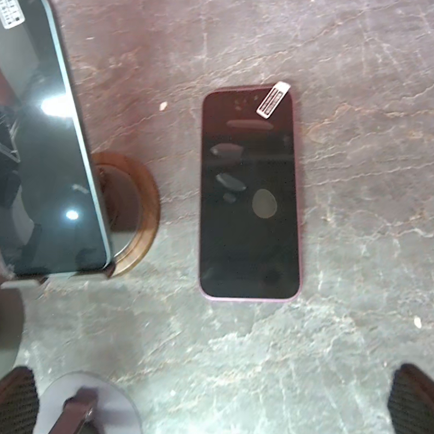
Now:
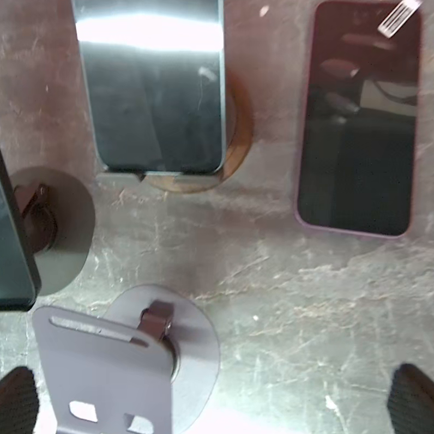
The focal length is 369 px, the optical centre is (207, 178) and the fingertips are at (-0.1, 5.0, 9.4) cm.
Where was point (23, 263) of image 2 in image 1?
out of view
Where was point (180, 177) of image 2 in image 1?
[74, 277]
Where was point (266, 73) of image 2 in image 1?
[169, 160]
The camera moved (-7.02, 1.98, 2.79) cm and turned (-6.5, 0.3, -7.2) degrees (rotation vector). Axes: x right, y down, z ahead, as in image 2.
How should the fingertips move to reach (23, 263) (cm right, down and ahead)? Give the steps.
Match in image 1: out of view, so can't triangulate
Estimated depth ≈ 18.7 cm
Right of the camera ≈ -9.4 cm
Down from the camera ≈ 4.0 cm
Offset = (right, down, depth) − fingertips = (-9.4, 4.0, 18.7) − (-0.1, 5.0, 9.4) = (-9.3, -1.0, 9.3) cm
Between the fingers? no
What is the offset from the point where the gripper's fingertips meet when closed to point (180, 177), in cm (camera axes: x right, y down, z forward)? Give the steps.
Match in image 1: (74, 277)
Lens distortion: small
Without the rotation = (74, 277) rotated by (6.5, -0.3, 7.2) degrees = (66, 216)
Disparity in x = 66 − 180 = -114 px
Pixels from centre = 66 − 207 = -141 px
Depth = (focal length × move right − pixels from centre × move ahead) ÷ disparity = (369 × (-7.02) − (-141) × 2.79) ÷ (-114) = (-2590.38 − (-393.39)) ÷ (-114) = -2196.99 ÷ (-114) = 19.3 cm
Right of the camera = (x − centre x) × depth ÷ focal length = (180 − 207) × 19.3 ÷ 369 = -1.4 cm
Down from the camera = (y − centre y) × depth ÷ focal length = (177 − 178) × 19.3 ÷ 369 = -0.1 cm
Offset = (right, down, depth) − fingertips = (-1.4, -0.1, 19.3) − (-0.1, 5.0, 9.4) = (-1.3, -5.1, 9.9) cm
Between the fingers? no
